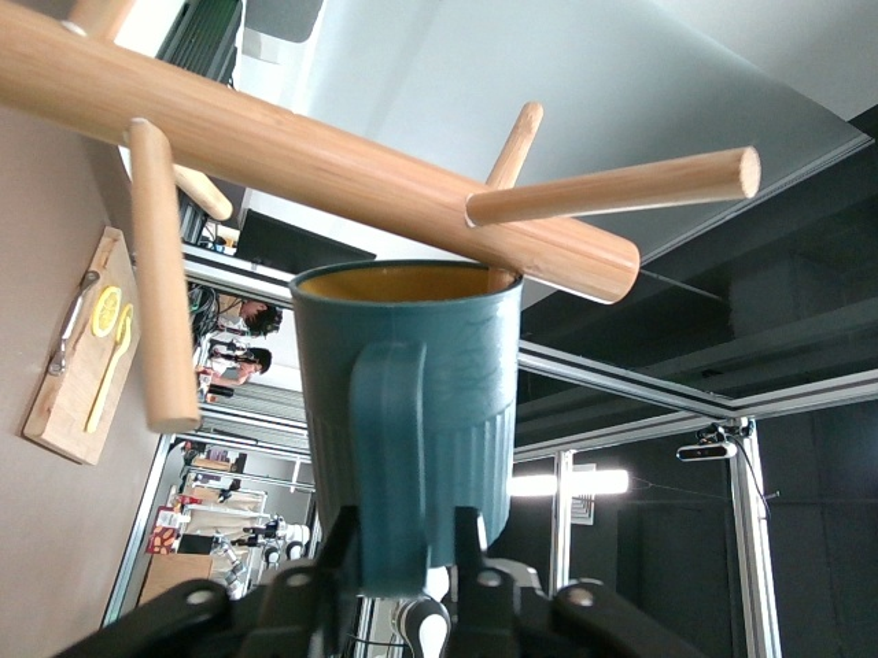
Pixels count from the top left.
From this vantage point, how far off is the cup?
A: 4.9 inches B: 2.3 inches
A
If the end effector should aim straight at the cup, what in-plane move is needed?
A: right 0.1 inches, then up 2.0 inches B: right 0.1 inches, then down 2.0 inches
A
